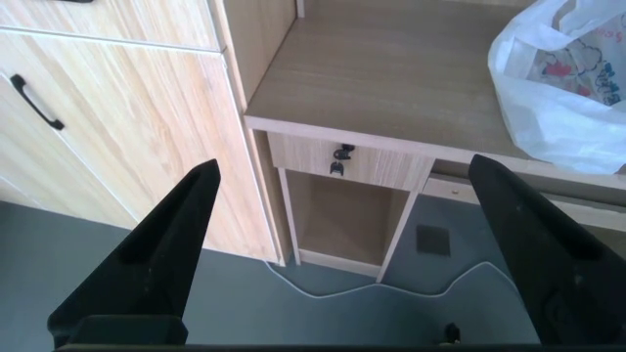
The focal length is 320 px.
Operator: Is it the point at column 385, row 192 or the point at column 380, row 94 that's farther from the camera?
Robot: the point at column 385, row 192
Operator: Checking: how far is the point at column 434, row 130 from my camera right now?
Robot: 51 centimeters
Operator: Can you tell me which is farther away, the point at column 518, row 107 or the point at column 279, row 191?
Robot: the point at column 279, row 191
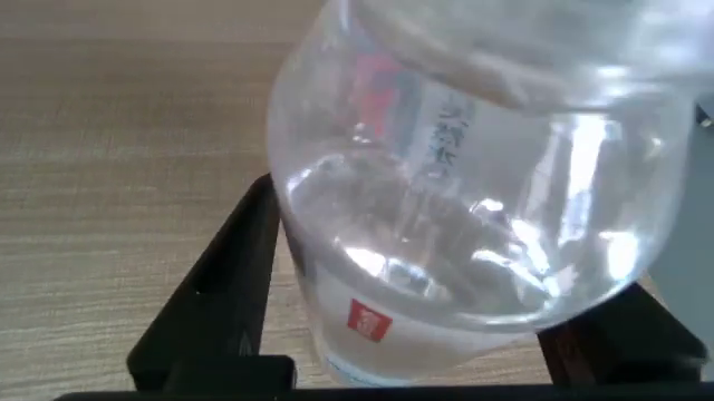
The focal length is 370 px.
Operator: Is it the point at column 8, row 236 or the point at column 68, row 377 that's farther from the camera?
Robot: the point at column 8, row 236
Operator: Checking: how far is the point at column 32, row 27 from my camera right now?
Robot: 23 centimeters
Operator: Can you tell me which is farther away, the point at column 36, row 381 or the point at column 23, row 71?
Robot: the point at column 23, row 71
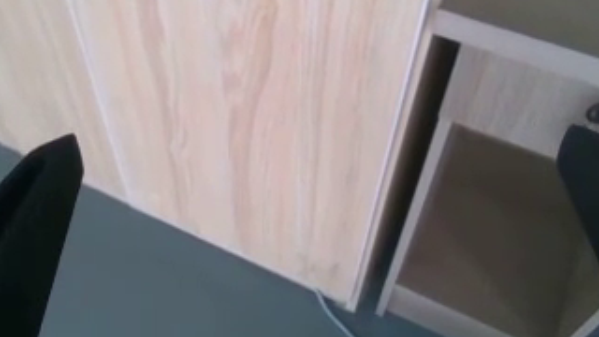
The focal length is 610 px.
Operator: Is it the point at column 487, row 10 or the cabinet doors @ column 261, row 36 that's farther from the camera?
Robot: the cabinet doors @ column 261, row 36
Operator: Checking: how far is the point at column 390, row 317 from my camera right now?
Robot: 115 centimeters
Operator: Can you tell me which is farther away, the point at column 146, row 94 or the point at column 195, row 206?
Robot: the point at column 195, row 206
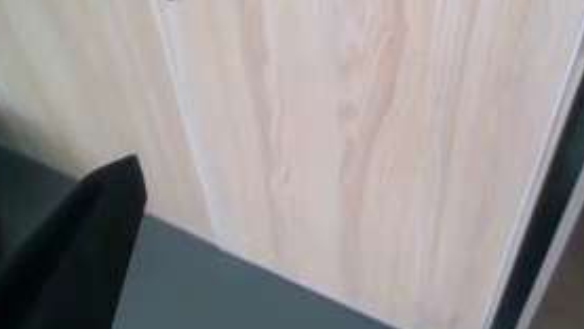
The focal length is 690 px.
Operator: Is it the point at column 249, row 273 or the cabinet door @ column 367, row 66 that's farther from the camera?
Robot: the point at column 249, row 273
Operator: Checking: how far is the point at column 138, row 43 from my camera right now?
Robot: 86 centimeters
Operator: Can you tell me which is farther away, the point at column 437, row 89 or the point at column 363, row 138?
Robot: the point at column 363, row 138
